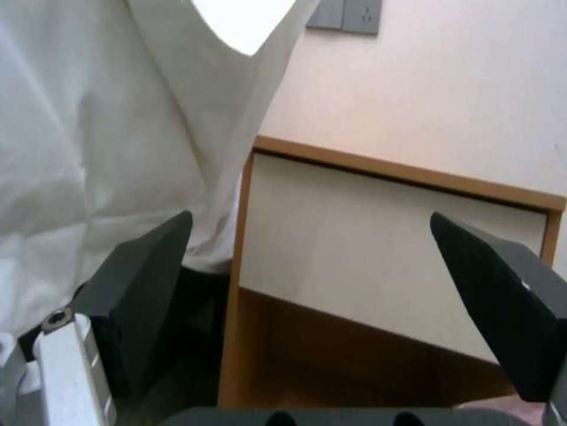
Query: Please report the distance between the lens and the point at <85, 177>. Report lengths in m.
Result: 0.185
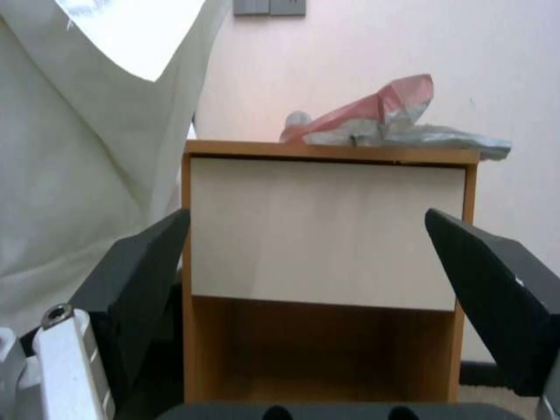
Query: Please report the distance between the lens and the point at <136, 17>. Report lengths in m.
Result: 0.140
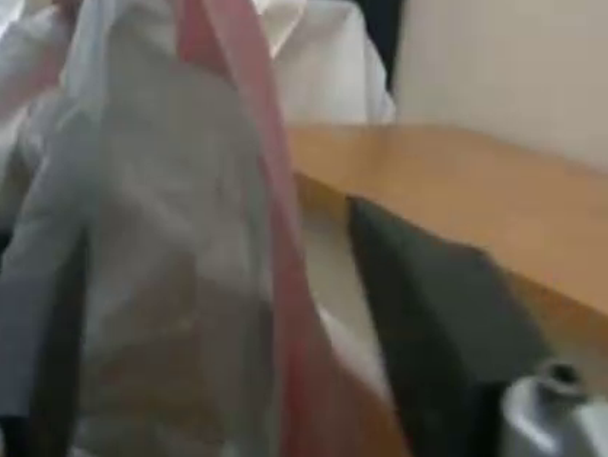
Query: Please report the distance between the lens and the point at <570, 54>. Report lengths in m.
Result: 0.725
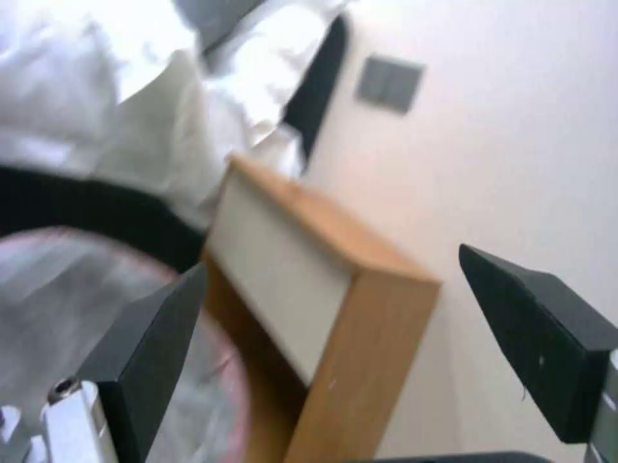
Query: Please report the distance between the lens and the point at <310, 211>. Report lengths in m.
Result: 0.567
